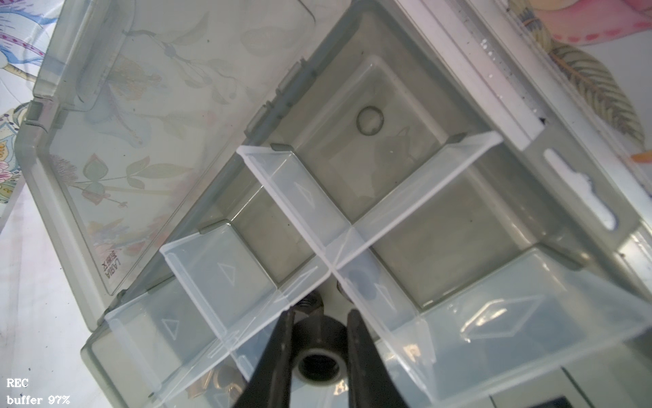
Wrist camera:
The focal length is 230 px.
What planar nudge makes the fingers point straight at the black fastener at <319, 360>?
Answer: 0.002 m to the right / 0.005 m down.
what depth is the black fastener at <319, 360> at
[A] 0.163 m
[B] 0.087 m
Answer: B
